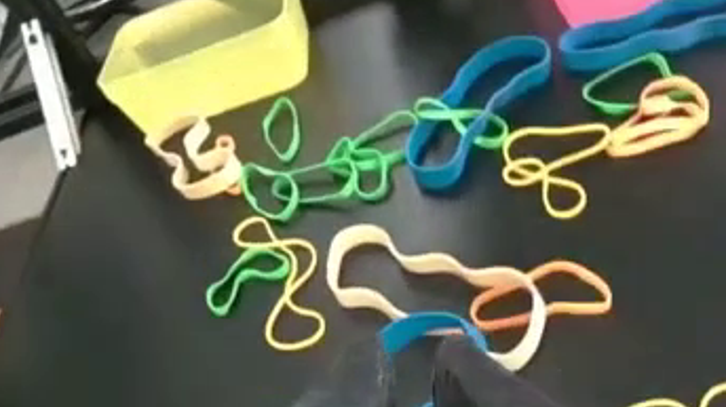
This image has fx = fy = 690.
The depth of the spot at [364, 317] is 402 mm.
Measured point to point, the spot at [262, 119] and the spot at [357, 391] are 540 mm apart.
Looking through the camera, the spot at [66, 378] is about 456 mm away.
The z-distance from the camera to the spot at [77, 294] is 522 mm.
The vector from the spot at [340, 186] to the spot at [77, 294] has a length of 221 mm.
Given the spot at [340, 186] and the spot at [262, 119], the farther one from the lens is the spot at [262, 119].
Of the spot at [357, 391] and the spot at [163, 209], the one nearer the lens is the spot at [357, 391].
